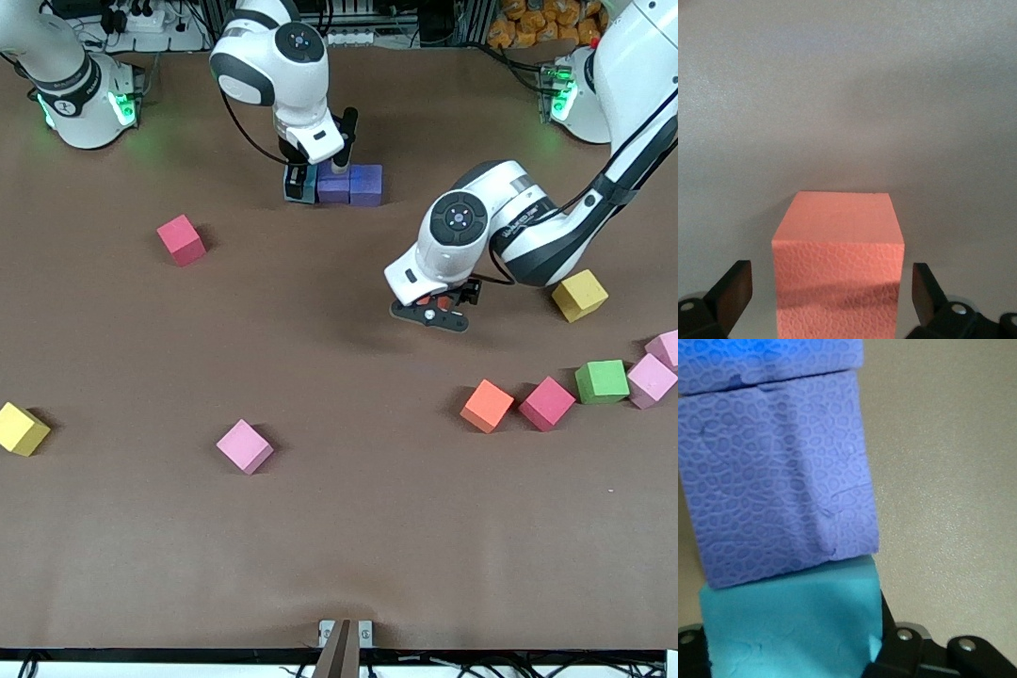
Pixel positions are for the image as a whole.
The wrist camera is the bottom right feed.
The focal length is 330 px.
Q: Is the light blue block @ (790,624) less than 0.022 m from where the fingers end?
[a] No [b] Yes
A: a
